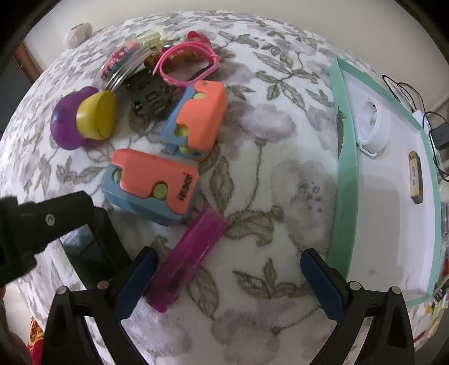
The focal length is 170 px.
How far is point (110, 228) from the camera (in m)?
0.101
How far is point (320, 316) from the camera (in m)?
0.101
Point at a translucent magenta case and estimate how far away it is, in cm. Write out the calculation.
Pixel: (187, 260)
Edges: (171, 250), (197, 268)
Span in pixels = √((197 - 171)² + (268 - 250)²) = 32 px
Actual span ≈ 2.0 cm
Distance = focal length × actual span / span in pixels = 170 × 2.0 / 32 = 10.6 cm
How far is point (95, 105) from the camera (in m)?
0.091
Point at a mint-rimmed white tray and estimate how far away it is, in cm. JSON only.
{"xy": [344, 157], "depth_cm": 12.0}
